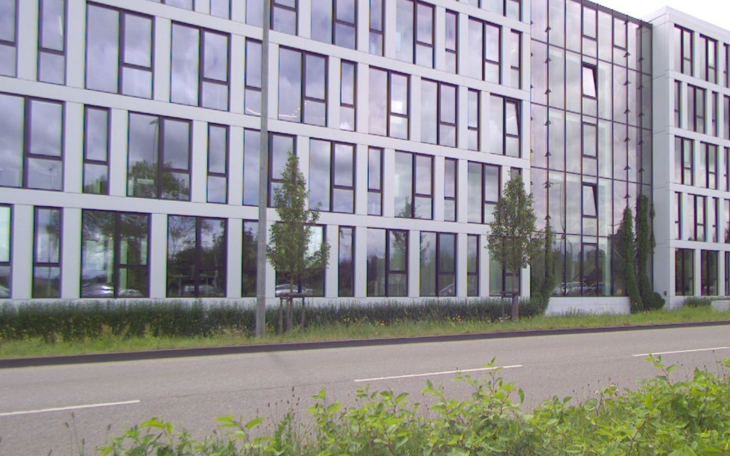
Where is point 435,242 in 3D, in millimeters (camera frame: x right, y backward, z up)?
(3403, -26964, -647)

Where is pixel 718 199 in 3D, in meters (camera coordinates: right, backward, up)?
(24.41, -36.76, 1.99)

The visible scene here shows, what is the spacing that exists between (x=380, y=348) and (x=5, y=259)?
15281 millimetres

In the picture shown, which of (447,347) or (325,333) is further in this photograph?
(325,333)

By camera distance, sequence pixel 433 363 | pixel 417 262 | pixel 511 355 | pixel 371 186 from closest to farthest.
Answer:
pixel 433 363 → pixel 511 355 → pixel 371 186 → pixel 417 262

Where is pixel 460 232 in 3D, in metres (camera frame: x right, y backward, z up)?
(4.70, -27.47, -0.19)

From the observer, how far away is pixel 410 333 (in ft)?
40.5

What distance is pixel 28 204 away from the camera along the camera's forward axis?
20294 mm

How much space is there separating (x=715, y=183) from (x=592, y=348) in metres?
33.3

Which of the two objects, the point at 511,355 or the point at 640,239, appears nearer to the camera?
the point at 511,355

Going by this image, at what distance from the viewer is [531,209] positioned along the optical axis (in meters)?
23.7

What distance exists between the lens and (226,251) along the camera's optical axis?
22.8 m

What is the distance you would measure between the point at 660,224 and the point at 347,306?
22859 mm

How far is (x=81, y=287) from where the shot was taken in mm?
20883

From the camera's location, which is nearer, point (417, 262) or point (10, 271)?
point (10, 271)

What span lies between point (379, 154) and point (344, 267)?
5179 mm

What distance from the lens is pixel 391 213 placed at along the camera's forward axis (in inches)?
1023

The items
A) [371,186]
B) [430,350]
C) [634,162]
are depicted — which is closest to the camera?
[430,350]

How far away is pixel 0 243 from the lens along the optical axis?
19966mm

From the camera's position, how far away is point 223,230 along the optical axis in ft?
75.1

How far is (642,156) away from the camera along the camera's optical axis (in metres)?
36.2

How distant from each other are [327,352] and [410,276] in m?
16.2

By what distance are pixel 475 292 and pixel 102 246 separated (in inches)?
640
